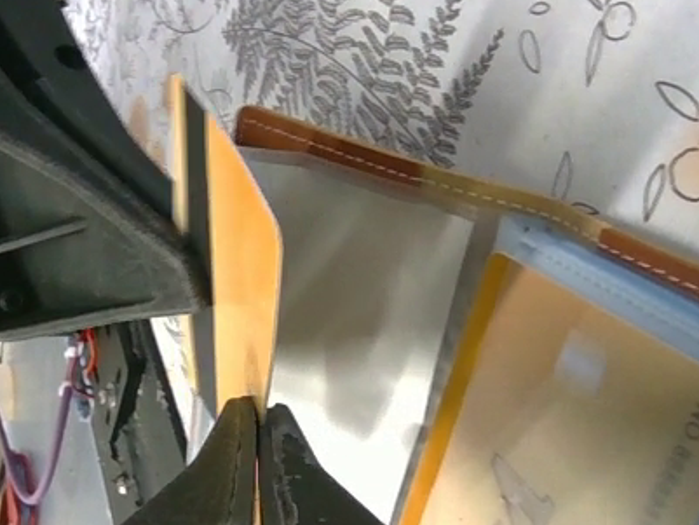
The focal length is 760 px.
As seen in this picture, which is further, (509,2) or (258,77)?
(258,77)

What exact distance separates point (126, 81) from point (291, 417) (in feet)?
1.09

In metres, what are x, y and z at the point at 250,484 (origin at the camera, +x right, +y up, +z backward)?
(-0.013, -0.029, -0.097)

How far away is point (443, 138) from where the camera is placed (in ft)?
0.60

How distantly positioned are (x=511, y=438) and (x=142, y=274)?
8.4 centimetres

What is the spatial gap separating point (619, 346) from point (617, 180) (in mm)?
34

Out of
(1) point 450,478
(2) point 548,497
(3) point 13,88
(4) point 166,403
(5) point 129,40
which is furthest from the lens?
(5) point 129,40

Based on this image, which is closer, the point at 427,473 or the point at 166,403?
the point at 427,473

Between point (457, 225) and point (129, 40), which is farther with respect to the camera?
point (129, 40)

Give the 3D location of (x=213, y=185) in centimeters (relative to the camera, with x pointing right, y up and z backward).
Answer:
(-2.6, 1.4, -14.2)

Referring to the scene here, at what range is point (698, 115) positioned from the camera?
0.13 metres

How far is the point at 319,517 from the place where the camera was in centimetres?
8.5

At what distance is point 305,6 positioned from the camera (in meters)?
0.24

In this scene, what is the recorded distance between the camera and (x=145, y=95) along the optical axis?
385 mm

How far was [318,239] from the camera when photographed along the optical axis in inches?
6.96

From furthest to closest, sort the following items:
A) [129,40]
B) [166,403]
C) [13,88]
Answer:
1. [129,40]
2. [166,403]
3. [13,88]

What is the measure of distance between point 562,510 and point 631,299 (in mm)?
39

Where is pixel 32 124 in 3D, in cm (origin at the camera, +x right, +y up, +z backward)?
(-7.4, 3.2, -17.2)

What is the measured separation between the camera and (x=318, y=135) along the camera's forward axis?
0.562ft

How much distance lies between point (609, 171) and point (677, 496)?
0.191ft

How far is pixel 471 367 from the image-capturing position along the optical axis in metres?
0.15

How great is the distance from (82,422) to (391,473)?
0.38 meters

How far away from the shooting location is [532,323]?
138mm
